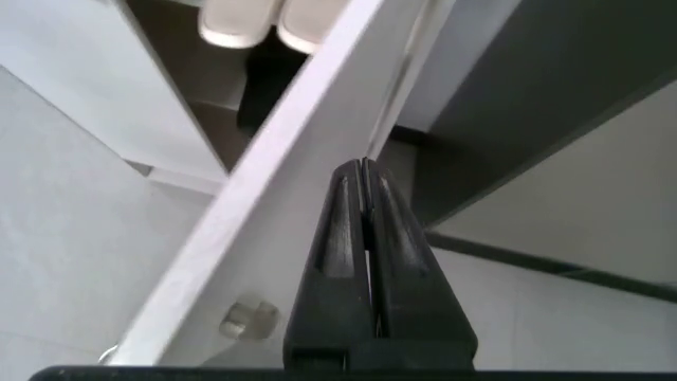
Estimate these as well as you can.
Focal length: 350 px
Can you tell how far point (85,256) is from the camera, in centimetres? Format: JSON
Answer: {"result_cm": 91.5}
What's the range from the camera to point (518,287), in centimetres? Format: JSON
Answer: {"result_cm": 93.3}
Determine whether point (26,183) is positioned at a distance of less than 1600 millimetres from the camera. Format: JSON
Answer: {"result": true}
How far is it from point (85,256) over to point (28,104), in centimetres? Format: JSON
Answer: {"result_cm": 52.4}
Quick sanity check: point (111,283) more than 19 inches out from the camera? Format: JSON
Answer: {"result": true}
